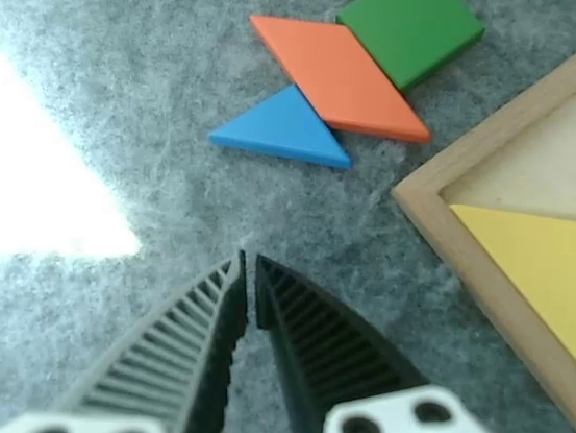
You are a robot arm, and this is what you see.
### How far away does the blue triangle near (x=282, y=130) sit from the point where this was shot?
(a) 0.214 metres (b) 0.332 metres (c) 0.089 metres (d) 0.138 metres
d

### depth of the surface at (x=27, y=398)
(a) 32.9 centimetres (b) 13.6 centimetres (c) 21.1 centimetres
b

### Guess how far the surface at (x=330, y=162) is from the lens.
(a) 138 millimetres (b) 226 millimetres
a

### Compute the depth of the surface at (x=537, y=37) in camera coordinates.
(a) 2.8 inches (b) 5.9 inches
b

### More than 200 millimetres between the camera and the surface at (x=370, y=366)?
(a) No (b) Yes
a

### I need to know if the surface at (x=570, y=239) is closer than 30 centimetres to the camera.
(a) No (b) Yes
b

